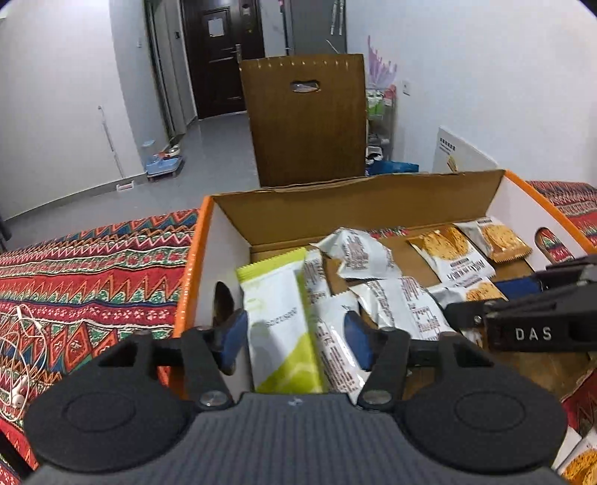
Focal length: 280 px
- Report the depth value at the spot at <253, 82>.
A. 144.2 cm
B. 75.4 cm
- B. 75.4 cm
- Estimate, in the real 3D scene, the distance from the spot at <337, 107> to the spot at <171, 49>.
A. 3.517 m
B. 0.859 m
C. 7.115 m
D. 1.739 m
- A. 3.517 m
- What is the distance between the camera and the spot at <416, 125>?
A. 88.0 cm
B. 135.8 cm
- B. 135.8 cm
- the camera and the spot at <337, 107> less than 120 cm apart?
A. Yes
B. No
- A. Yes
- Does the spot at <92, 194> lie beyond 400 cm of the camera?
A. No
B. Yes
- A. No
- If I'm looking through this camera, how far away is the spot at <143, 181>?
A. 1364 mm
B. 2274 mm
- B. 2274 mm
